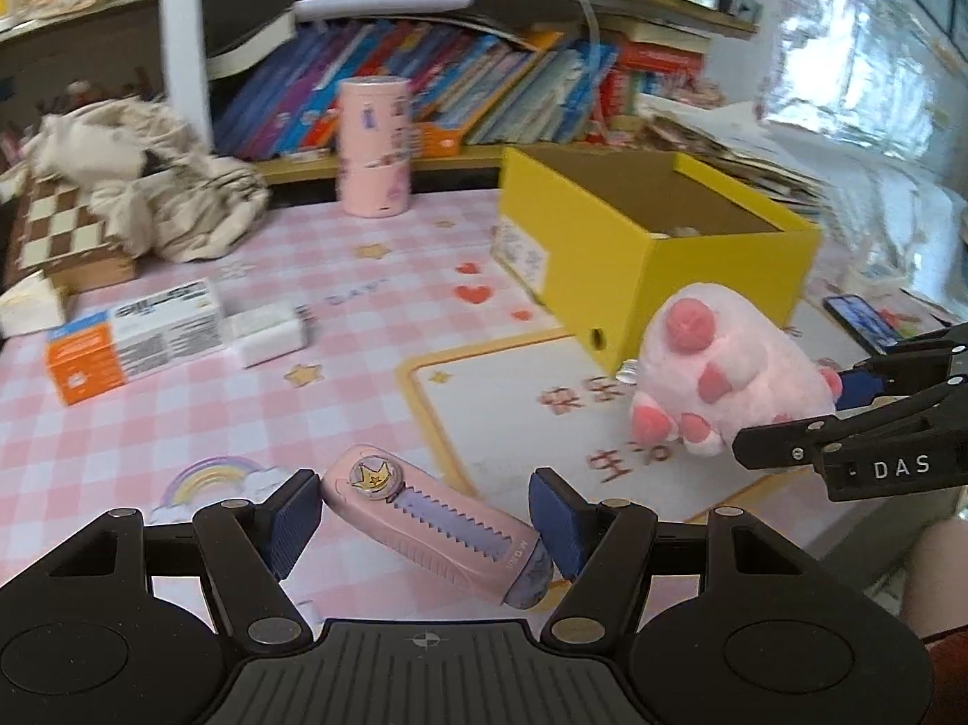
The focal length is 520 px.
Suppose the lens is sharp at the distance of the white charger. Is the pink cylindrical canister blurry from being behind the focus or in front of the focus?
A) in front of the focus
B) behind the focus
B
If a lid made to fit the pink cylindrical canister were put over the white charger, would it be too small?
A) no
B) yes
A
